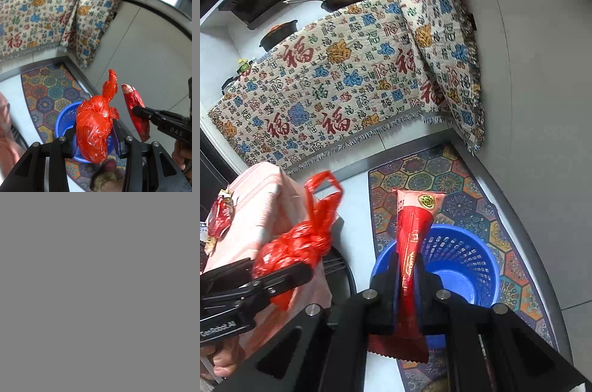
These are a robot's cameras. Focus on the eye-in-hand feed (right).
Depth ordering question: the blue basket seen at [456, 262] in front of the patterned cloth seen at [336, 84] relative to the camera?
Yes.

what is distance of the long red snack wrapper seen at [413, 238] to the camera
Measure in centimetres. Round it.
12 centimetres.

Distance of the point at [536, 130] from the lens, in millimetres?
273 millimetres.

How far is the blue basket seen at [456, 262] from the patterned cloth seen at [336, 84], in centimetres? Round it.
76 centimetres.

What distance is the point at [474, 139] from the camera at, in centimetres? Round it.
55 centimetres.

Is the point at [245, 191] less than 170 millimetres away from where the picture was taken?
No.

